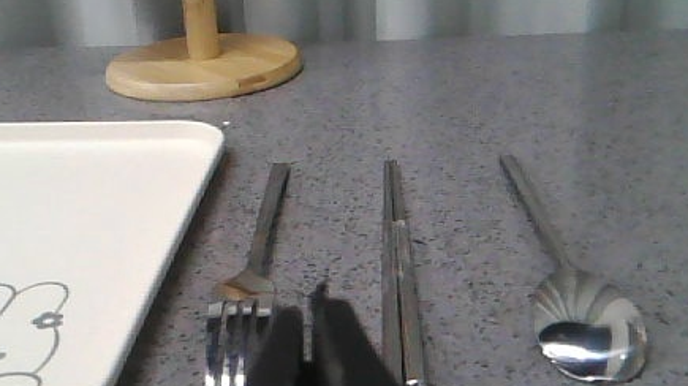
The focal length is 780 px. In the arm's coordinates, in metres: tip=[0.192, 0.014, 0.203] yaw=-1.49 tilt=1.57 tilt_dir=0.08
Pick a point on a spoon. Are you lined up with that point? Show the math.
Spoon: at (571, 291)
Going straight down, the gripper lands: below the picture
Error right in the picture ≈ 0.091 m
Error up in the picture ≈ 0.161 m
Picture right, in the arm's axes = (cos(yaw), sin(yaw)) = (cos(-1.49), sin(-1.49)) = (0.081, -0.997)
Picture up, in the arm's axes = (-sin(yaw), cos(yaw)) = (0.997, 0.081)
Move = error right × picture right + error up × picture up = 0.091 × (0.081, -0.997) + 0.161 × (0.997, 0.081) = (0.168, -0.078) m
New position = tip + move = (0.192, 0.014) + (0.168, -0.078) = (0.360, -0.064) m
Distance to move = √(0.168² + (-0.078)²) = 0.185 m
Lined up (within 0.02 m)? 0.185 ≥ 0.02, so no
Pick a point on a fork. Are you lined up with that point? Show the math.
Fork: at (247, 279)
Going straight down, the gripper lands: below the picture
Error right in the picture ≈ -0.030 m
Error up in the picture ≈ 0.159 m
Picture right, in the arm's axes = (cos(yaw), sin(yaw)) = (cos(-1.49), sin(-1.49)) = (0.081, -0.997)
Picture up, in the arm's axes = (-sin(yaw), cos(yaw)) = (0.997, 0.081)
Move = error right × picture right + error up × picture up = -0.030 × (0.081, -0.997) + 0.159 × (0.997, 0.081) = (0.156, 0.043) m
New position = tip + move = (0.192, 0.014) + (0.156, 0.043) = (0.348, 0.057) m
Distance to move = √(0.156² + 0.043²) = 0.162 m
Lined up (within 0.02 m)? 0.162 ≥ 0.02, so no
